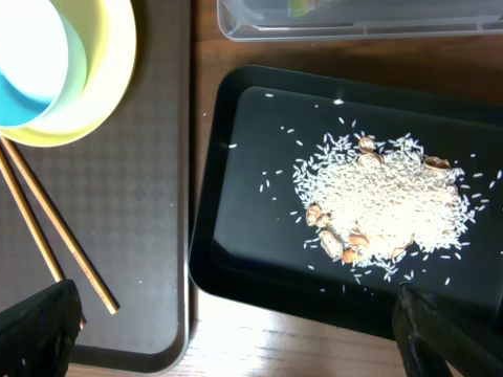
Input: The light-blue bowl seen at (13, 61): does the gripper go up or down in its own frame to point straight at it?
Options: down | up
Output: up
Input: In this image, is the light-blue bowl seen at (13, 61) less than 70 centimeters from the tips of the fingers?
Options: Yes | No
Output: Yes
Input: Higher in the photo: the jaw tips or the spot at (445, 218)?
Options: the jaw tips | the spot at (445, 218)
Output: the spot at (445, 218)
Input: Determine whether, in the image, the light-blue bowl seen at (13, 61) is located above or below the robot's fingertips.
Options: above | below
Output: above
